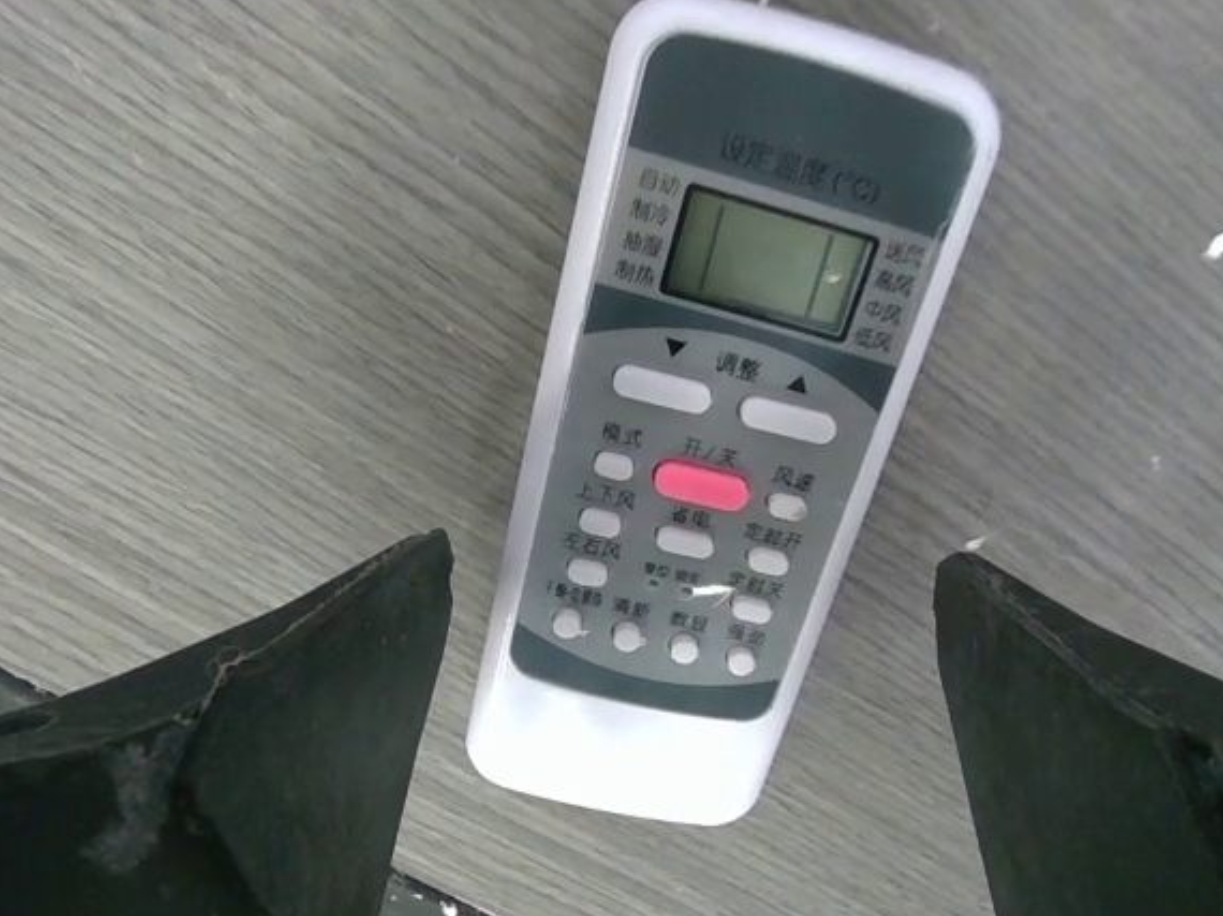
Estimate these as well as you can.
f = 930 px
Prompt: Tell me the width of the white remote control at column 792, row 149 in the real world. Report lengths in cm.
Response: 5.2 centimeters

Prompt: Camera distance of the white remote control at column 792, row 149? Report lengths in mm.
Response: 123 millimeters

